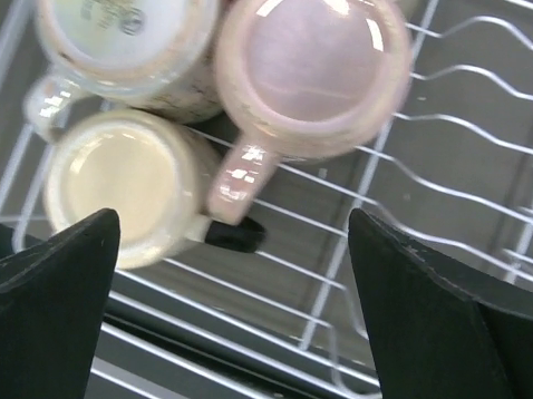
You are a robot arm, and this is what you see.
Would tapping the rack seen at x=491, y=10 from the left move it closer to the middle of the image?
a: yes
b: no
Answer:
b
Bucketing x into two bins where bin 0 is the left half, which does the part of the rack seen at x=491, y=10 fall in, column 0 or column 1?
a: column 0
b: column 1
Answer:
b
